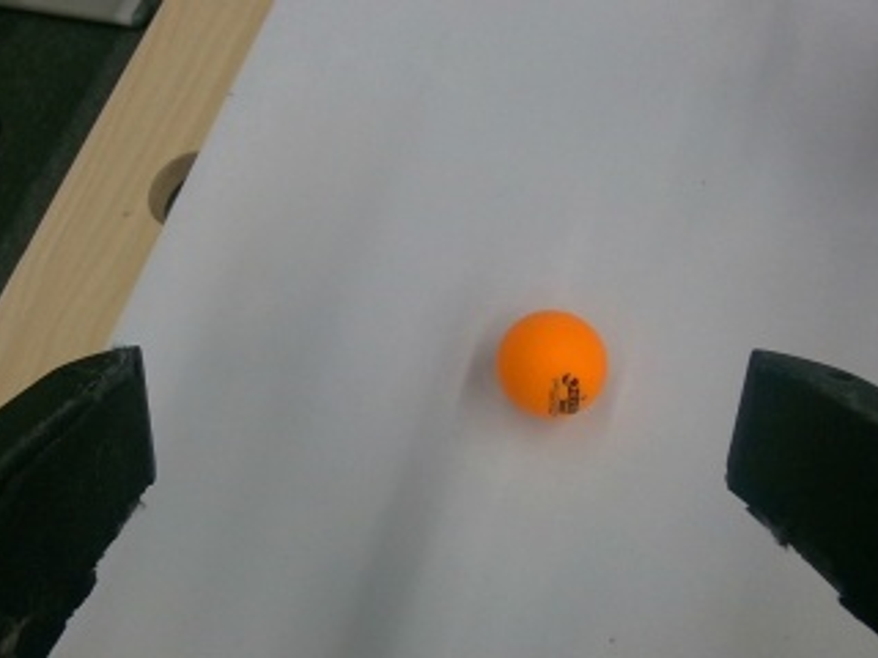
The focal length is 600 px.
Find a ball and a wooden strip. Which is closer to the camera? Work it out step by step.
Ball: at (552, 366), depth ~ 20.8 cm
Wooden strip: at (100, 231), depth ~ 33.9 cm
Compare the depths: 20.8 < 33.9
Closer: ball
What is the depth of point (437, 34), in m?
0.313
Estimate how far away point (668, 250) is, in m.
0.252
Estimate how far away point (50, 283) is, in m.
0.334
